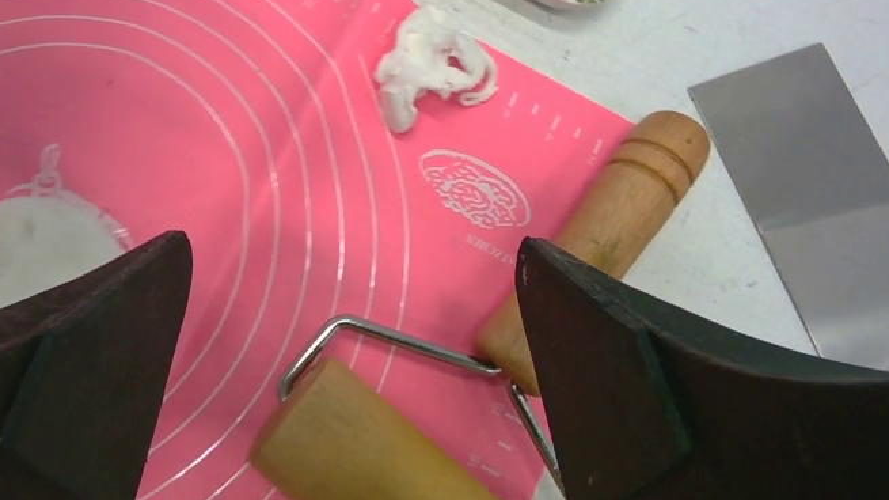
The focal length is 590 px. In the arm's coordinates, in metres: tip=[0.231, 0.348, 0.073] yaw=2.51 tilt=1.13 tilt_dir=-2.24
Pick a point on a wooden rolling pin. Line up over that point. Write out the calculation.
Wooden rolling pin: at (342, 451)
Spot straight below the gripper: (339, 272)
Gap right in the picture ≈ 0.000 m
Gap up in the picture ≈ -0.053 m
Picture right, in the arm's axes = (cos(yaw), sin(yaw)) = (cos(2.51), sin(2.51)) = (-0.807, 0.590)
Picture up, in the arm's axes = (-sin(yaw), cos(yaw)) = (-0.590, -0.807)
Move = gap right × picture right + gap up × picture up = 0.000 × (-0.807, 0.590) + (-0.053) × (-0.590, -0.807) = (0.031, 0.043) m
New position = tip + move = (0.231, 0.348) + (0.031, 0.043) = (0.262, 0.391) m
Length of the move = √(0.031² + 0.043²) = 0.053 m
Lined up before the move (within 0.02 m)? 0.053 ≥ 0.02, so no
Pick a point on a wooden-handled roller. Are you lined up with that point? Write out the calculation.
Wooden-handled roller: at (638, 189)
Spot straight below the gripper: (339, 272)
Gap right in the picture ≈ 0.102 m
Gap up in the picture ≈ 0.026 m
Picture right, in the arm's axes = (cos(yaw), sin(yaw)) = (cos(2.51), sin(2.51)) = (-0.807, 0.590)
Picture up, in the arm's axes = (-sin(yaw), cos(yaw)) = (-0.590, -0.807)
Move = gap right × picture right + gap up × picture up = 0.102 × (-0.807, 0.590) + 0.026 × (-0.590, -0.807) = (-0.098, 0.039) m
New position = tip + move = (0.231, 0.348) + (-0.098, 0.039) = (0.133, 0.387) m
Length of the move = √((-0.098)² + 0.039²) = 0.105 m
Lined up (within 0.02 m)? 0.105 ≥ 0.02, so no
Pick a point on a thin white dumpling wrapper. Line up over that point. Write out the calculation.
Thin white dumpling wrapper: at (35, 241)
Spot straight below the gripper: (339, 272)
Gap right in the picture ≈ -0.104 m
Gap up in the picture ≈ 0.009 m
Picture right, in the arm's axes = (cos(yaw), sin(yaw)) = (cos(2.51), sin(2.51)) = (-0.807, 0.590)
Picture up, in the arm's axes = (-sin(yaw), cos(yaw)) = (-0.590, -0.807)
Move = gap right × picture right + gap up × picture up = -0.104 × (-0.807, 0.590) + 0.009 × (-0.590, -0.807) = (0.079, -0.069) m
New position = tip + move = (0.231, 0.348) + (0.079, -0.069) = (0.310, 0.279) m
Length of the move = √(0.079² + (-0.069)²) = 0.105 m
Lined up before the move (within 0.02 m)? 0.105 ≥ 0.02, so no
